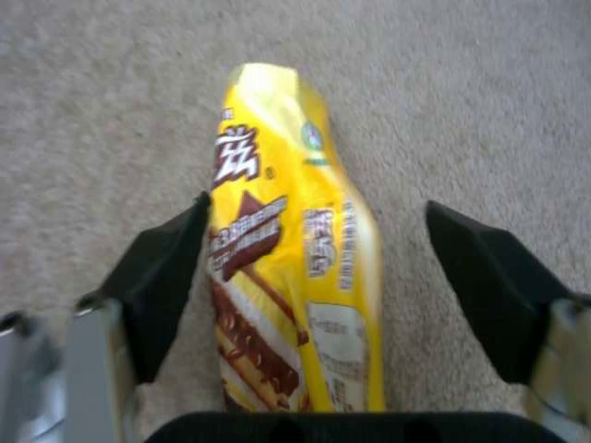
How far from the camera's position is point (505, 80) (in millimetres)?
229

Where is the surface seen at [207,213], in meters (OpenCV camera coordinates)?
(-0.037, -0.001, 0.122)

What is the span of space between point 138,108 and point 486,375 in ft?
0.681

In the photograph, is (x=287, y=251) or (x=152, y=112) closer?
(x=287, y=251)

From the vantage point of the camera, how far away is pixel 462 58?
23.1 cm

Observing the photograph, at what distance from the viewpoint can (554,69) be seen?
0.806 ft

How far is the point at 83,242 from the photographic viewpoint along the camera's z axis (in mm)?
135

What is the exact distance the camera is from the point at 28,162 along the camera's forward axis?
0.145 m

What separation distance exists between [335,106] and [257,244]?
102 mm

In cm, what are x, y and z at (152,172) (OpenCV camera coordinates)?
(-7.4, -1.7, 15.3)

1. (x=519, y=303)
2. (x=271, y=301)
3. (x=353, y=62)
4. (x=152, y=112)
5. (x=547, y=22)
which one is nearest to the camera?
(x=519, y=303)

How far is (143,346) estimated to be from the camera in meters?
0.077

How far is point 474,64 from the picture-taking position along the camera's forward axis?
0.230 m

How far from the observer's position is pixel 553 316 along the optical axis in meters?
0.073

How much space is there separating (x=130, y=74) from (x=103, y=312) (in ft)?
0.464

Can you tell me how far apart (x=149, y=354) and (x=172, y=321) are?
0.042ft

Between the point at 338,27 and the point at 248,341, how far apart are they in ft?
0.605

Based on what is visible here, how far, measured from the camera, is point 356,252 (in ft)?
0.379

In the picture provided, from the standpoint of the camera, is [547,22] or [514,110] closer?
[514,110]

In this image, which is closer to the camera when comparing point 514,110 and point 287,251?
point 287,251

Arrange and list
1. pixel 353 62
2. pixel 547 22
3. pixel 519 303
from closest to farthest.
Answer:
pixel 519 303 < pixel 353 62 < pixel 547 22

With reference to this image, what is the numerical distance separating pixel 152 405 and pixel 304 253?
77mm

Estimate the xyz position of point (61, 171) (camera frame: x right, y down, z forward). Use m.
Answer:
(-0.116, -0.016, 0.146)
